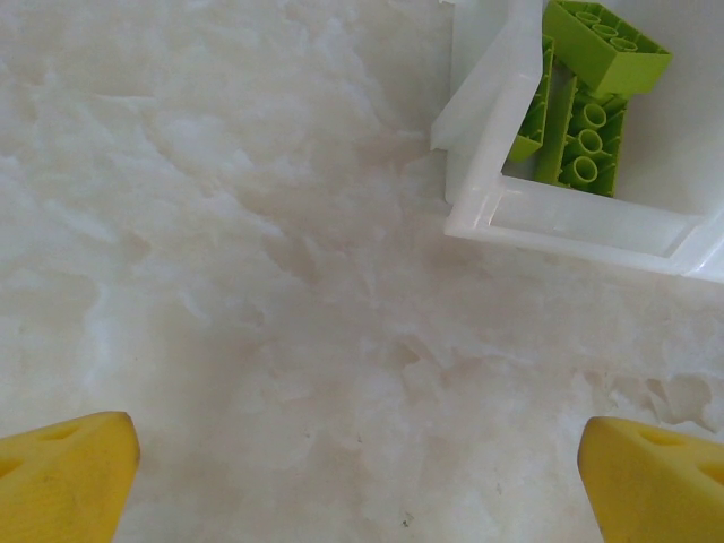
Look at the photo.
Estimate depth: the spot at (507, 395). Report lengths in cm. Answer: 20.2 centimetres
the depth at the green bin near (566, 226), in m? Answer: 0.184 metres
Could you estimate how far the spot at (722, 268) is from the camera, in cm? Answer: 20.3 centimetres
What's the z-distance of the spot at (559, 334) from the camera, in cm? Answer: 21.5 centimetres
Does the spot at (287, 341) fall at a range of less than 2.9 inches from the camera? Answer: no
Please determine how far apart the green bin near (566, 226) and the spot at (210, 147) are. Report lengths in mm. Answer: 156 millimetres
